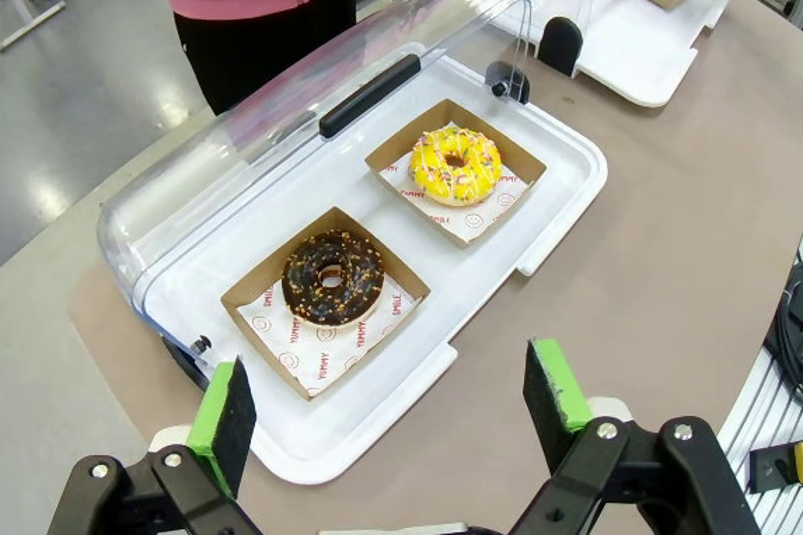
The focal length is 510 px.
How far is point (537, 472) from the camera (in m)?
0.375
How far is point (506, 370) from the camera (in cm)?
42.7
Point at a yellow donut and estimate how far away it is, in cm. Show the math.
Pixel: (456, 163)
Edges: (411, 165), (500, 165)
Size in pixels = 500 - 411 = 89 px
Physical size ≈ 9.4 cm
Depth = focal length * physical size / size in pixels = 510 * 9.4 / 89 = 53.9 cm
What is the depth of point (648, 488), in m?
0.084
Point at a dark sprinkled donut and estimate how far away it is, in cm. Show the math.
Pixel: (335, 254)
Edges: (282, 278), (383, 278)
Size in pixels = 383 - 282 = 101 px
Physical size ≈ 9.2 cm
Depth = focal length * physical size / size in pixels = 510 * 9.2 / 101 = 46.5 cm
